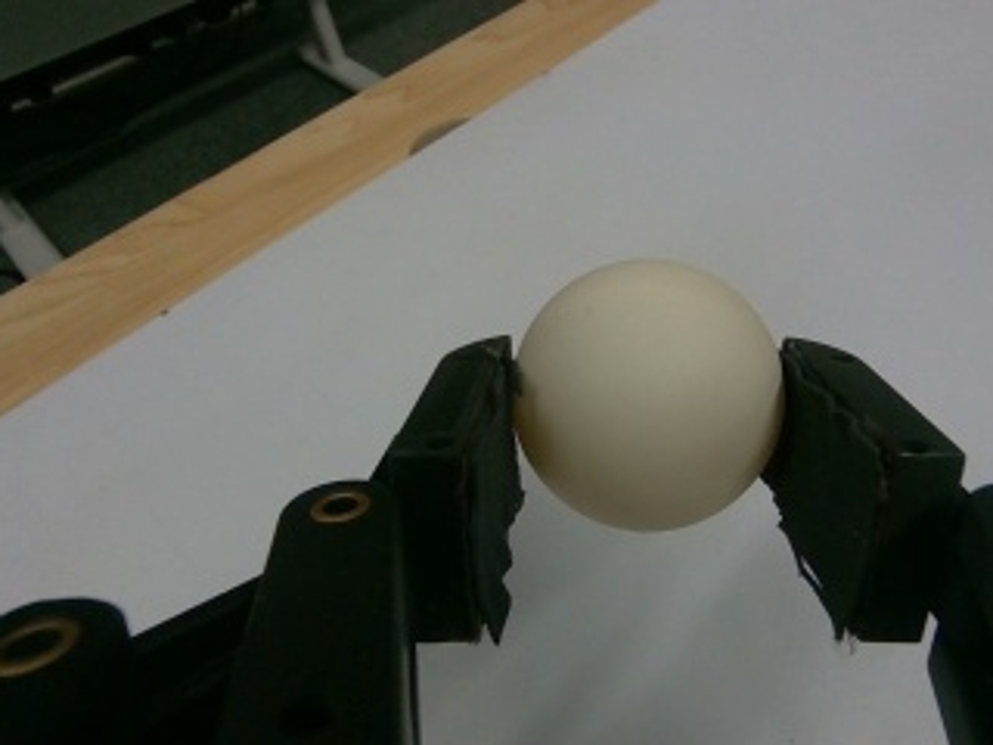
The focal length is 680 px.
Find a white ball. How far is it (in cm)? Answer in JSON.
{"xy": [650, 405], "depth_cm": 7.2}
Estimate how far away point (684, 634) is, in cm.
16.1
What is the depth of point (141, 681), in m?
0.06
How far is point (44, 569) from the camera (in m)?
0.18
